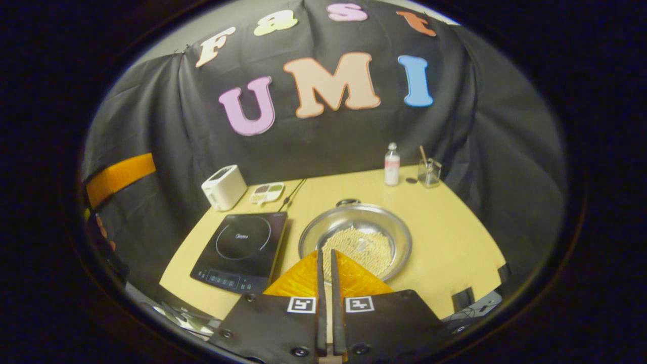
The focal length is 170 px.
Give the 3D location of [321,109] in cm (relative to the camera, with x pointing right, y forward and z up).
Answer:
(-1.0, 63.3, 37.3)

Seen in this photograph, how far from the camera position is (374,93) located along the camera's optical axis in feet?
1.94

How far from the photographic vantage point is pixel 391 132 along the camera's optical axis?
2.287ft

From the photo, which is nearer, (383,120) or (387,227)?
(387,227)

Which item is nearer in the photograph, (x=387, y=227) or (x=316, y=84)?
(x=387, y=227)

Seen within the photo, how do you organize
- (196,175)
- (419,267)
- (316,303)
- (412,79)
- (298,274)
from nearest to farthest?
1. (316,303)
2. (298,274)
3. (419,267)
4. (412,79)
5. (196,175)

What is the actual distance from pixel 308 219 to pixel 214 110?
0.72 m

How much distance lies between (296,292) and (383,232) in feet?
1.34

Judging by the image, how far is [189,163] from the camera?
0.68 metres

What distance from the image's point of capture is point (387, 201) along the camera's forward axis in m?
0.58

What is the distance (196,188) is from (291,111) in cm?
75.8

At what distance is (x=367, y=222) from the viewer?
0.46 m

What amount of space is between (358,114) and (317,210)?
50.1 centimetres

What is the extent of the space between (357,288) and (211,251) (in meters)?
0.47

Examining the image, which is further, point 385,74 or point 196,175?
point 196,175

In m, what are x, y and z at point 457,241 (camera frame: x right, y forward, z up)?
(0.402, 0.339, -0.190)

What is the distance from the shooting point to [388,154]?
620 mm

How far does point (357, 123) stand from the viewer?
0.67 meters

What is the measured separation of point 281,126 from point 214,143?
0.37 meters

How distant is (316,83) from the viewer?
1.841 ft

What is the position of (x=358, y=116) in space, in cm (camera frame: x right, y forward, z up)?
(15.2, 65.4, 35.5)

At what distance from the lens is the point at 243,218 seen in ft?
1.65

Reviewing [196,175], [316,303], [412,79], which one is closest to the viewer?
[316,303]
